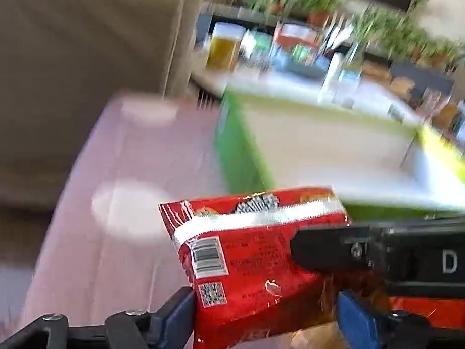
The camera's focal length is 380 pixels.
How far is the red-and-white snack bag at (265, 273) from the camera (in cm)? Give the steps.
Real span ≈ 5.7 cm
Edge pixels: (249, 194), (278, 334)
Span in pixels = √((278 − 249)² + (334 − 194)²) = 143 px
Distance = focal length × real span / span in pixels = 380 × 5.7 / 143 = 15.1 cm
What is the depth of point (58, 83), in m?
0.517
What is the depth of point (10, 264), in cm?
77.2
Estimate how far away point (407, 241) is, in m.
0.101
